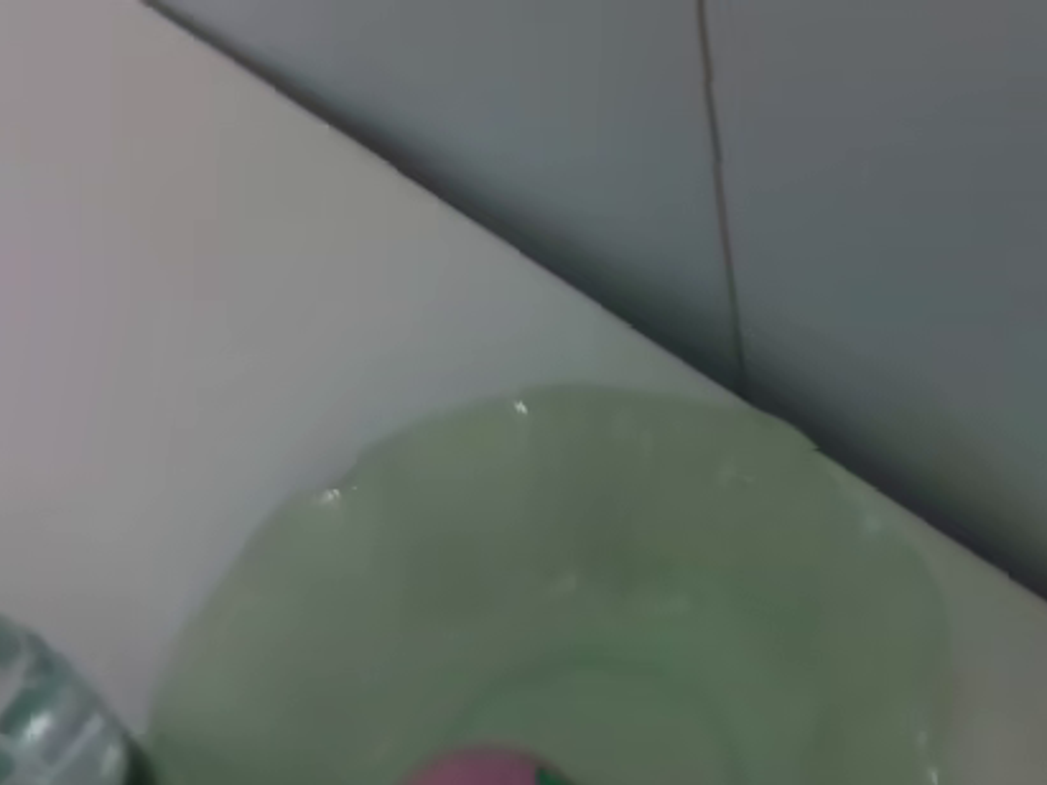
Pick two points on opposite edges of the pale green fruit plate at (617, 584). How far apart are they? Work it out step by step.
True span ≈ 21.0 cm
Edge pixels: (161, 780), (946, 727)
Span in pixels = √((946 − 161)² + (780 − 727)²) = 787 px
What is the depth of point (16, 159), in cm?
62.9
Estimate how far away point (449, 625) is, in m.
0.478
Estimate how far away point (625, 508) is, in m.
0.473
